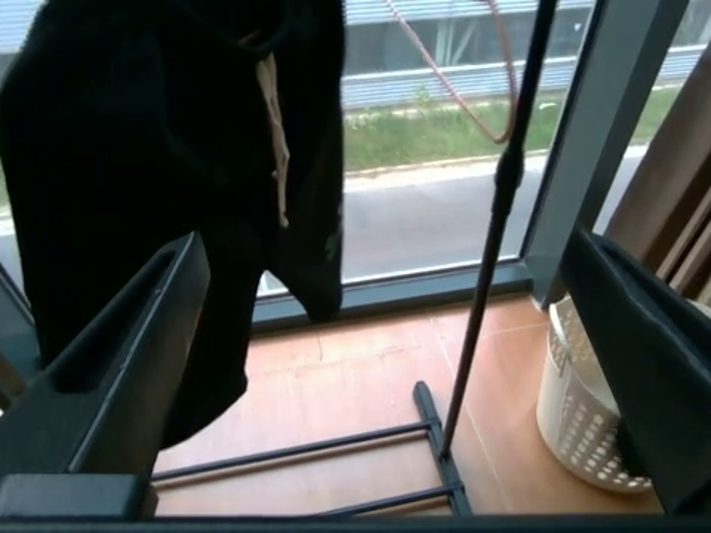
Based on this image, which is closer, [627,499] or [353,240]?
[627,499]

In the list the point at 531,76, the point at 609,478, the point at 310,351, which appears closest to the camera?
the point at 531,76

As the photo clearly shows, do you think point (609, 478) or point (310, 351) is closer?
point (609, 478)

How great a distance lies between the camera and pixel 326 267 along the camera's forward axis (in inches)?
30.65

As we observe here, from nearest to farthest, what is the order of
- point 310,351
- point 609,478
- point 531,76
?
1. point 531,76
2. point 609,478
3. point 310,351

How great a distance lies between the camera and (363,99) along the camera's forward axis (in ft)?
4.133

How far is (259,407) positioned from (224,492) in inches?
9.35

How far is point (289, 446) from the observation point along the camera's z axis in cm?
127.3

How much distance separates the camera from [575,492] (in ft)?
3.782

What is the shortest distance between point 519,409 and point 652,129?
0.843 metres

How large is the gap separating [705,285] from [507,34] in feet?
2.796

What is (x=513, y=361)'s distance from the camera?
145.3cm

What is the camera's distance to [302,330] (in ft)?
5.057

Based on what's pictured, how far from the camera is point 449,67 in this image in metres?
1.237

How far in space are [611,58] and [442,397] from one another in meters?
0.957

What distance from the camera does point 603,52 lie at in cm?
113.7

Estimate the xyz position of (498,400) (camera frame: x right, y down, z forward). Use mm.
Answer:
(400, 373, 1356)

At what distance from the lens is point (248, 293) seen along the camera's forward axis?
623 millimetres

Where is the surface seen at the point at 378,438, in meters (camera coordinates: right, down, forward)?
(0.061, 0.454, 1.279)

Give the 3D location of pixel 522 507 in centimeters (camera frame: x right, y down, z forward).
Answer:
(39.2, 56.6, 113.8)

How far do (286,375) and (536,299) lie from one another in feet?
2.788

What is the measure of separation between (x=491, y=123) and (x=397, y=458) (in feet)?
3.065
